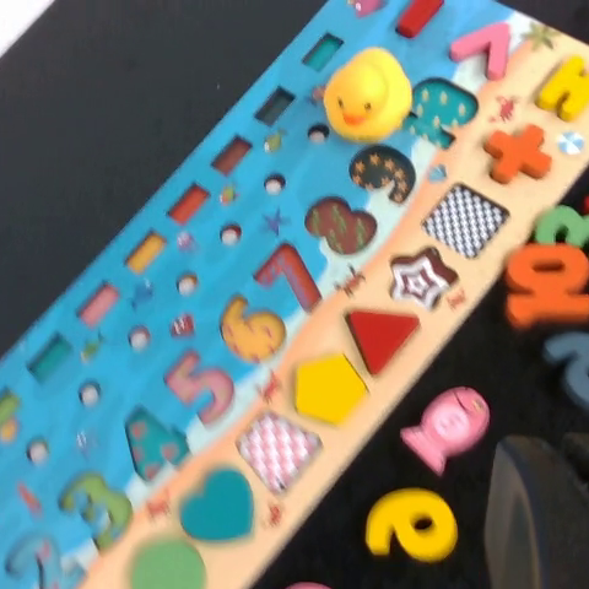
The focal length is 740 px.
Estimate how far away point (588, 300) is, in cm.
34.9
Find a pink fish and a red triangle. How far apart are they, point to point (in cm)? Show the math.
Pink fish: at (454, 422), depth ~ 34.7 cm
Red triangle: at (378, 331), depth ~ 37.2 cm
Difference across the image ~ 5.2 cm
Depth difference = 37.2 - 34.7 = 2.5 cm
Straight-line distance = sqrt(difference across the image**2 + depth difference**2) = sqrt(5.2**2 + 2.5**2) = 5.8 cm
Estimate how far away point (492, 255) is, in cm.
37.8
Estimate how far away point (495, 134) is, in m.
0.399
